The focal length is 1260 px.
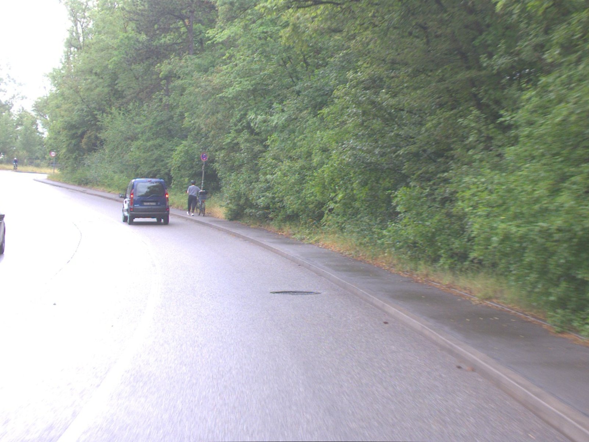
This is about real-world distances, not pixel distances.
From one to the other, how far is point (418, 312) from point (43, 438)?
28.0 feet

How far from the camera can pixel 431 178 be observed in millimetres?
27458

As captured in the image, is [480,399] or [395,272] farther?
[395,272]

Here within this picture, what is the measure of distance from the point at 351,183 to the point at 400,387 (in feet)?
60.2

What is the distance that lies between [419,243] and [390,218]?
576cm

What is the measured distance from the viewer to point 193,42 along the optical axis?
6517 centimetres

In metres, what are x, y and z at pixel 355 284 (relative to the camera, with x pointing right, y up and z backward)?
(1.02, -1.05, -21.03)

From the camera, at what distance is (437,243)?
22.4m

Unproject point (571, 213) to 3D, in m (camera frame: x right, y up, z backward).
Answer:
(2.89, 0.08, -13.14)

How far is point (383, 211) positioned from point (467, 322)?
43.3 feet

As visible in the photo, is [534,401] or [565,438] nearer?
[565,438]

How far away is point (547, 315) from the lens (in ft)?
50.2

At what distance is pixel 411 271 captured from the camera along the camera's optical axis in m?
23.6

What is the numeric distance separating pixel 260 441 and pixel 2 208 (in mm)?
22583

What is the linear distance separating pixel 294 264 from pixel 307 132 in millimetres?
11660

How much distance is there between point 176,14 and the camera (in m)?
62.8

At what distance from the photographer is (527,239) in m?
13.6

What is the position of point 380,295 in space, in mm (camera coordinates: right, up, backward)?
(1290, -1106, -18815)

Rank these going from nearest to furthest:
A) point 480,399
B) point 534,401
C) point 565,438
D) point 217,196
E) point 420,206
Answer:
point 565,438, point 534,401, point 480,399, point 420,206, point 217,196

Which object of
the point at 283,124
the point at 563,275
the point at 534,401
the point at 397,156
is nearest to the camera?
the point at 534,401

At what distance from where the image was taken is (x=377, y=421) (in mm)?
8953

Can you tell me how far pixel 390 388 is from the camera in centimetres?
1045

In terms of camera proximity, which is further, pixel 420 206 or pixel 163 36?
pixel 163 36
